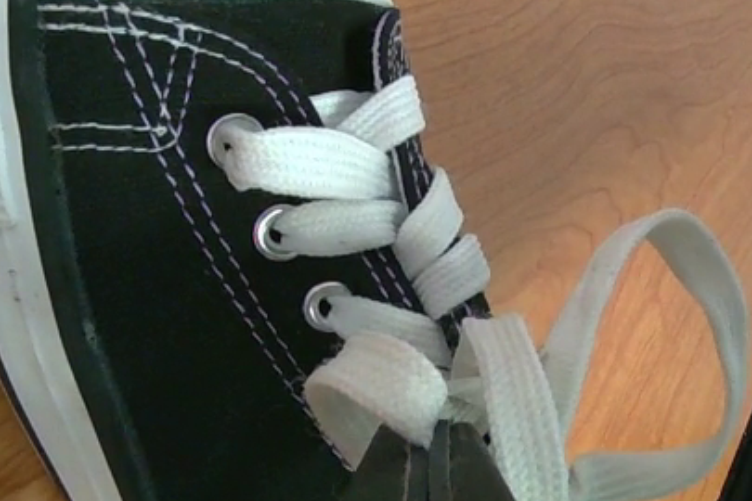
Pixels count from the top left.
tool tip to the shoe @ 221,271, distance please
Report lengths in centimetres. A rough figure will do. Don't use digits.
five centimetres
